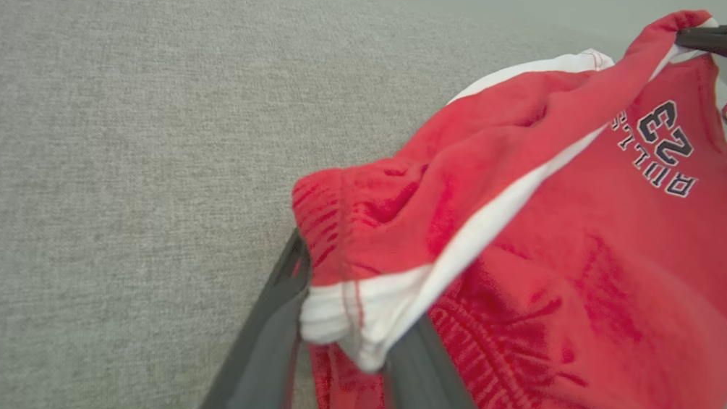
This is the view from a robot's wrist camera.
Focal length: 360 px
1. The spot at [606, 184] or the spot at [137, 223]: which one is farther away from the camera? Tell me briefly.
Farther: the spot at [606, 184]
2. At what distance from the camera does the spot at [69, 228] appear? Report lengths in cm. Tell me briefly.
Roughly 10.0 cm from the viewpoint.
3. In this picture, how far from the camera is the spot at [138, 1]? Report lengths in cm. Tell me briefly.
I'd say 17.7 cm.
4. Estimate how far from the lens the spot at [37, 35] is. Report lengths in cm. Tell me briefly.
Depth: 13.9 cm.
